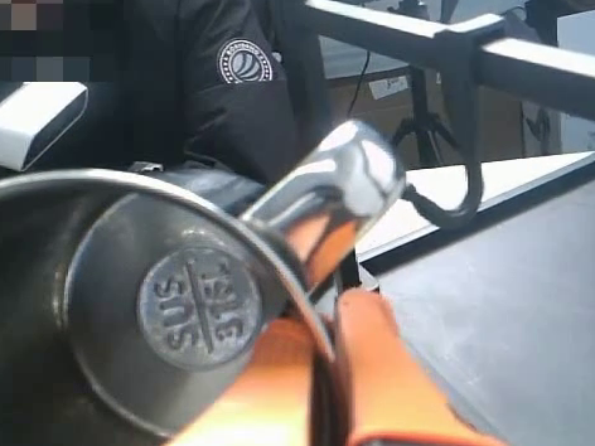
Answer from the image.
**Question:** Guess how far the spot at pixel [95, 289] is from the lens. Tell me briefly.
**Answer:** Somewhere near 14.0 cm.

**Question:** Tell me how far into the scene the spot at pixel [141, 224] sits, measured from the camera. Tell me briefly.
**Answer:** 13.4 cm from the camera.

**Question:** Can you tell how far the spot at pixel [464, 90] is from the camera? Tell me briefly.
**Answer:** I'd say 15.4 cm.

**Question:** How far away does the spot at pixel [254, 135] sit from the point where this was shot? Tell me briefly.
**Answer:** Depth: 69.8 cm.

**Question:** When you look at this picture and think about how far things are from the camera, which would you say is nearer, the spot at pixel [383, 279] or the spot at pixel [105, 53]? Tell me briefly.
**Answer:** Closer: the spot at pixel [383, 279]

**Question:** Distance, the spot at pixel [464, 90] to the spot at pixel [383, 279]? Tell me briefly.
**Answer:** Around 19.0 cm.

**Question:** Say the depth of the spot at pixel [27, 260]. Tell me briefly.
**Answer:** The camera is 13.1 cm from the spot at pixel [27, 260].

